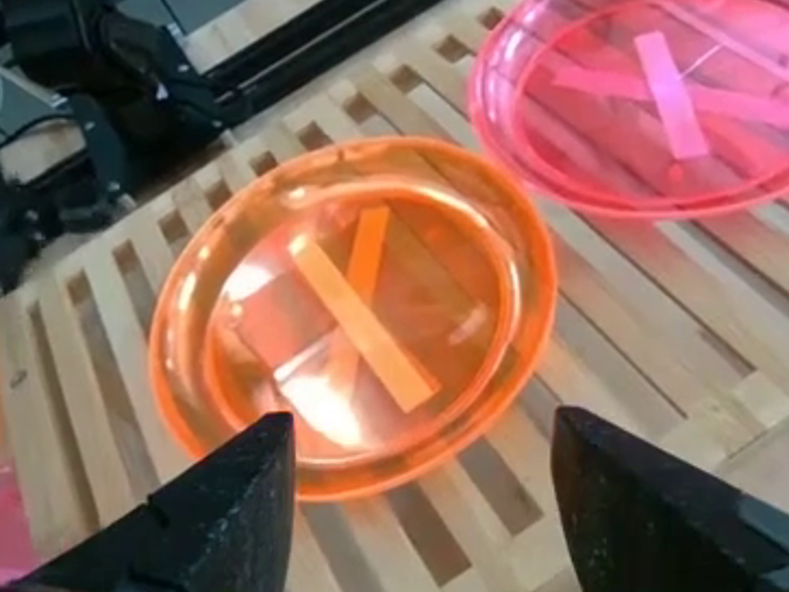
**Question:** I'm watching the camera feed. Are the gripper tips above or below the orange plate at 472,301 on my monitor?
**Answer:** The gripper tips appear below the orange plate at 472,301 in the image.

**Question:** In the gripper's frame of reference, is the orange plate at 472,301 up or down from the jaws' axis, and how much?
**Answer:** Move the gripper 0.031 meters down.

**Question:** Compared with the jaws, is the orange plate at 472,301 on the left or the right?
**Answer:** Confirmed: right.

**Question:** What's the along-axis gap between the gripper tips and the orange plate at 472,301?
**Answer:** About 0.152 meters along the axis.

